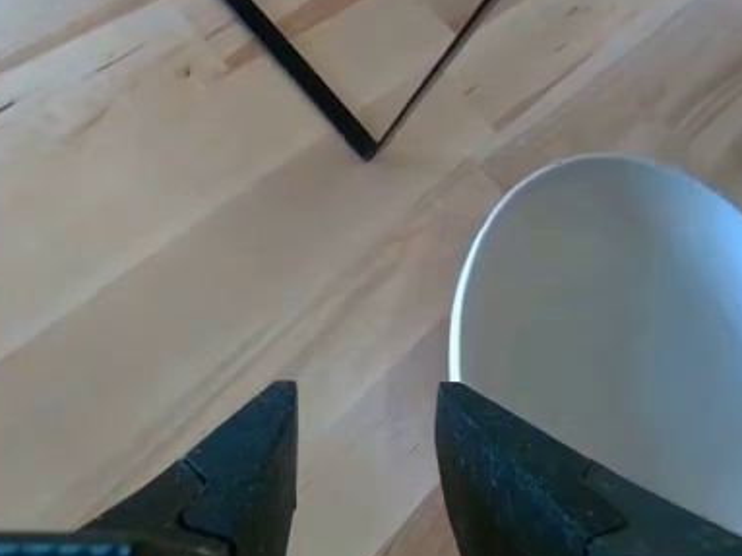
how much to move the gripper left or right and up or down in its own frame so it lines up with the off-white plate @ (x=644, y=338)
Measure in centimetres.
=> In the gripper's frame, pointing the fingers straight at the off-white plate @ (x=644, y=338) calls for a shift of 14.0 cm to the right and 5.8 cm down.
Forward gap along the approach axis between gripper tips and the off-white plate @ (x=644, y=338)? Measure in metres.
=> The remaining forward travel before the fingers are even with the off-white plate @ (x=644, y=338) is 0.169 m.
